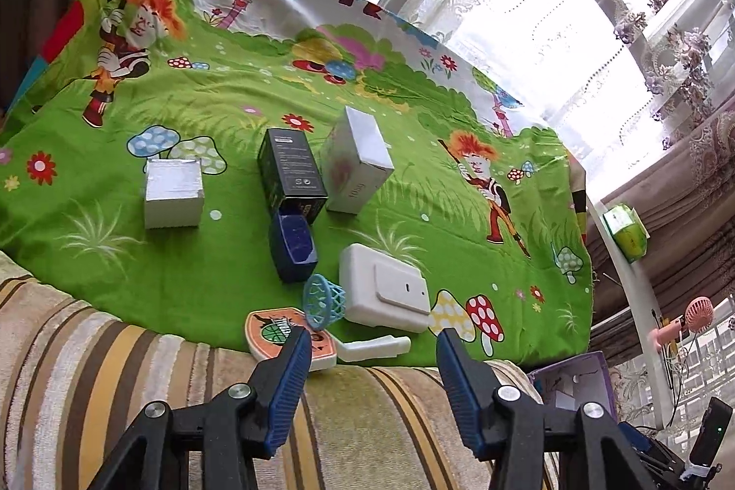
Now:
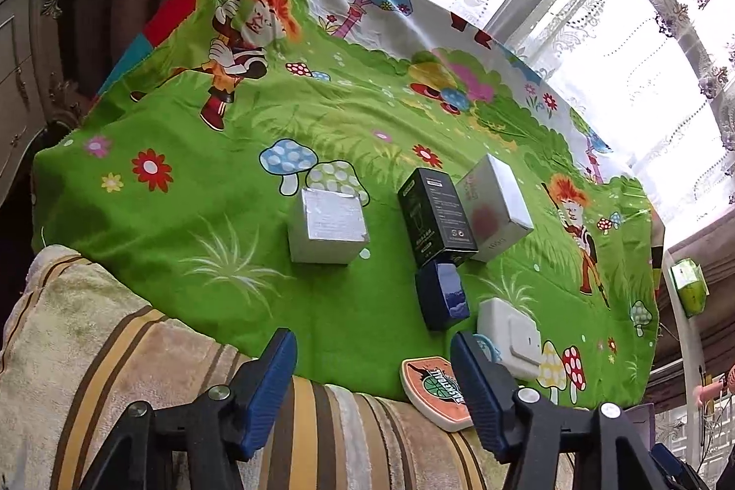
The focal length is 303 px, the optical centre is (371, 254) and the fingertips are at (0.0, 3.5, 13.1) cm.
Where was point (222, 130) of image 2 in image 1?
[100, 127]
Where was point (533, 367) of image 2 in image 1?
[418, 316]
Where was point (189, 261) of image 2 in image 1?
[63, 238]
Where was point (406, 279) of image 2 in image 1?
[260, 236]
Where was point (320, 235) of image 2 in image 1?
[157, 197]
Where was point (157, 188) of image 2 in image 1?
[44, 182]
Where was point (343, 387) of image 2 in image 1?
[181, 336]
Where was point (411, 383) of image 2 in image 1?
[249, 331]
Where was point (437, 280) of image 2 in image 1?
[280, 229]
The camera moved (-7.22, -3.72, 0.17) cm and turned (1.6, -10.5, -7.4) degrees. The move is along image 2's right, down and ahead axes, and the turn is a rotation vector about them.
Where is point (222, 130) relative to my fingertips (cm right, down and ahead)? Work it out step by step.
Same point in image 1: (100, 127)
Lens distortion: too large to triangulate
Depth by eye ≈ 22.2 cm
Right of the camera ≈ -12.8 cm
Down from the camera ≈ -10.6 cm
Offset = (right, down, depth) - fingertips = (-12.8, -10.6, 22.2) - (0.0, 3.5, 13.1) = (-12.8, -14.1, 9.1) cm
Between the fingers? no
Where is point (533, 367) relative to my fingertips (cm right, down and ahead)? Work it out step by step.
Same point in image 1: (418, 316)
Lens distortion: too large to triangulate
Depth by eye ≈ 23.6 cm
Right of the camera ≈ 14.8 cm
Down from the camera ≈ 10.4 cm
Offset = (right, down, depth) - fingertips = (14.8, 10.4, 23.6) - (0.0, 3.5, 13.1) = (14.8, 6.9, 10.5) cm
Between the fingers? no
